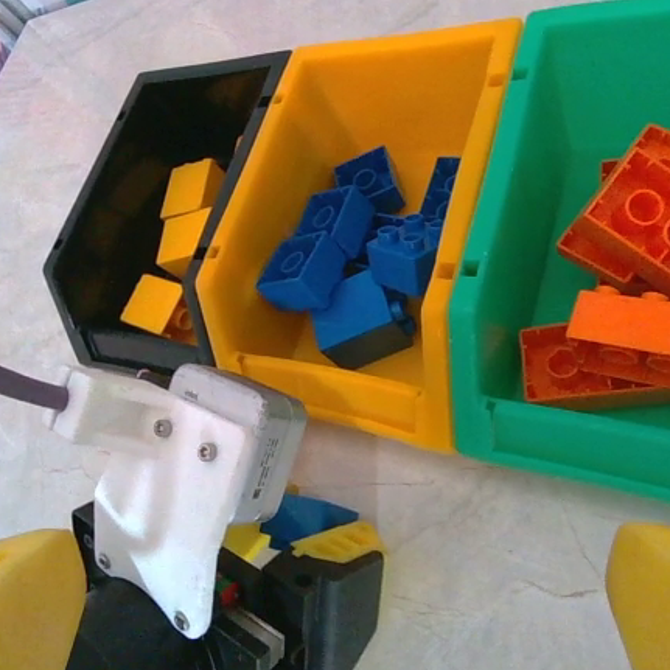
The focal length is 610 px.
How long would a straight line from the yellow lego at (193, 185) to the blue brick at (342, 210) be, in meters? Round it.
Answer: 0.13 meters.
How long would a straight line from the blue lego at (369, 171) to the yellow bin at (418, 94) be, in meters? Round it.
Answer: 0.05 meters.
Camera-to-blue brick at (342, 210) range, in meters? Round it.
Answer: 0.30 meters.
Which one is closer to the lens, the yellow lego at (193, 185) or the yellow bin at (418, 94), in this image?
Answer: The yellow bin.
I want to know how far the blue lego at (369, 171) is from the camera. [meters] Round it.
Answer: 0.33 meters.
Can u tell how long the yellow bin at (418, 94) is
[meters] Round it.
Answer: 0.18 meters.
